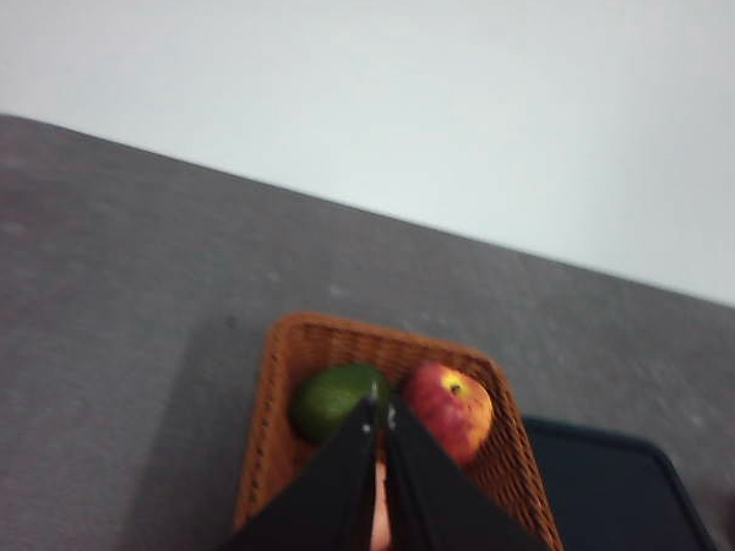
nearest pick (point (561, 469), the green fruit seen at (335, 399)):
the green fruit seen at (335, 399)
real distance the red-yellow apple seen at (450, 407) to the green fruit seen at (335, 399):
0.080m
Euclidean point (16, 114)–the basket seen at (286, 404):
0.544m
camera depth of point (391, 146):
0.712m
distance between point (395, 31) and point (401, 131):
0.117m
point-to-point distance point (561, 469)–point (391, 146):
0.430m
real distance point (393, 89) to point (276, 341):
0.390m
